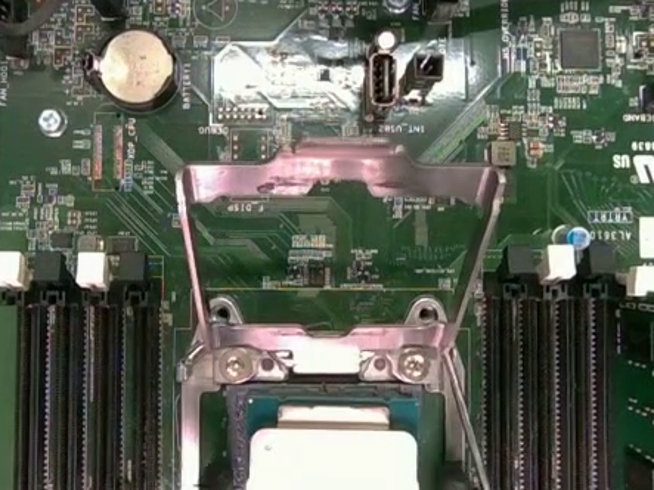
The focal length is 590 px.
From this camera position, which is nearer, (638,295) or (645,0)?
(638,295)

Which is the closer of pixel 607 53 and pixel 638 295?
pixel 638 295

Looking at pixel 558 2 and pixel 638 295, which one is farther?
pixel 558 2

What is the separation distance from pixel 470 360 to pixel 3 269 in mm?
121

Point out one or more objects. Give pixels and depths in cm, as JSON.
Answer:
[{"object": "socket", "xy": [217, 385], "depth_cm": 15.6}, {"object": "green motherboard", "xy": [569, 171], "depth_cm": 16.6}]

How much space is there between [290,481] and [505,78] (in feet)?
0.40

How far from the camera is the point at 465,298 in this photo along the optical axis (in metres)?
0.16

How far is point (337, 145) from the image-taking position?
161mm

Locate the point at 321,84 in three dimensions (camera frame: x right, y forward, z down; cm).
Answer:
(-0.2, 16.2, -4.5)

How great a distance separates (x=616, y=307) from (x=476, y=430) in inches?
1.93

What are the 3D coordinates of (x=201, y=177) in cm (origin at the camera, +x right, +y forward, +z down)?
(-3.4, 15.7, -1.8)

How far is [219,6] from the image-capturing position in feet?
0.53

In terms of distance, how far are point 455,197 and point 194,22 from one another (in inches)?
3.44

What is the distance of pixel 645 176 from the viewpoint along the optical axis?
0.17m

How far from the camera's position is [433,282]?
16.2 cm

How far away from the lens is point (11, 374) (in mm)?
151

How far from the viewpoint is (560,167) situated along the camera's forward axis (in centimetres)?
16.6

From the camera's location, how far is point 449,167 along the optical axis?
163 mm
